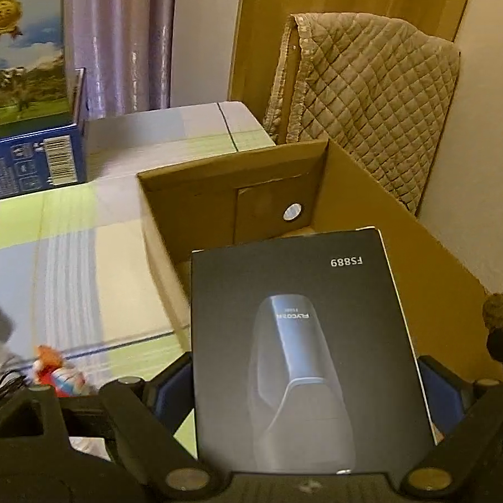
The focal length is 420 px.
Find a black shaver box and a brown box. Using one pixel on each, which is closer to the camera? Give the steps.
Black shaver box: pixel (307, 375), depth ~ 13.0 cm
Brown box: pixel (220, 200), depth ~ 41.3 cm
Compare the depths: 13.0 < 41.3
Answer: black shaver box
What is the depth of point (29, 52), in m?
0.350
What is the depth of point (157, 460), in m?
0.064
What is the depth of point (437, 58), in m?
0.781
